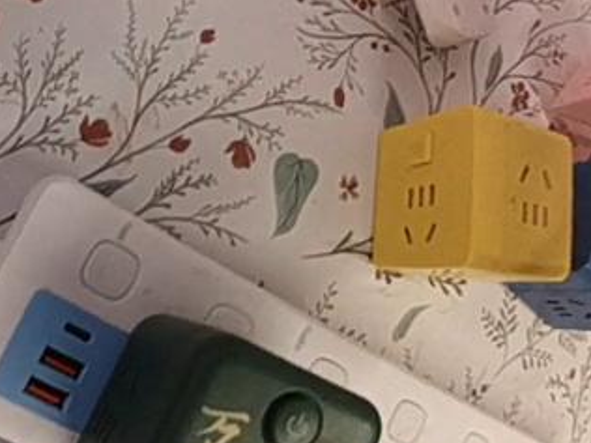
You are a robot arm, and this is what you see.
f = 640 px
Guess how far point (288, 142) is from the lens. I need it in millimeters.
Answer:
248 mm
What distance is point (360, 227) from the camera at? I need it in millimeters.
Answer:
262 mm
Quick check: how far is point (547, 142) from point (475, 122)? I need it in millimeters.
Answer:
39 mm
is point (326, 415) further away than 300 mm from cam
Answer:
no
